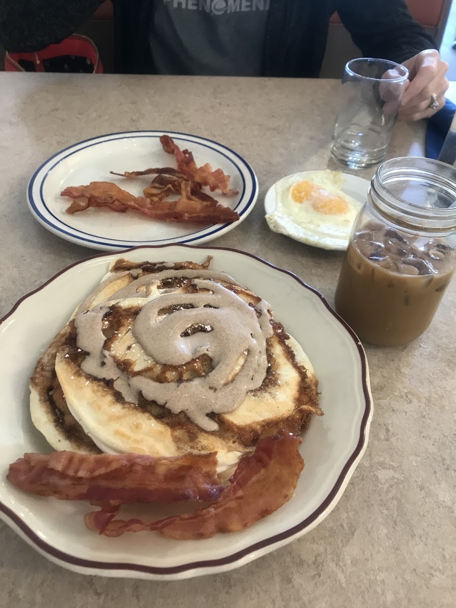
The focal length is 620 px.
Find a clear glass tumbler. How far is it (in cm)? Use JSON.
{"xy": [368, 110], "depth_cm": 72.2}
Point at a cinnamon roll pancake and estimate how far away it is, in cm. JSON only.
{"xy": [171, 367], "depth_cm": 42.0}
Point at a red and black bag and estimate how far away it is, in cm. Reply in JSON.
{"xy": [60, 57], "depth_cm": 93.5}
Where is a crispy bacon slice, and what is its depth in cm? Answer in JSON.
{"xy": [234, 502], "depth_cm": 37.4}
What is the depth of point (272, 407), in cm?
41.6
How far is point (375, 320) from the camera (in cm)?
49.1
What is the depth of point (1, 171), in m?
0.668
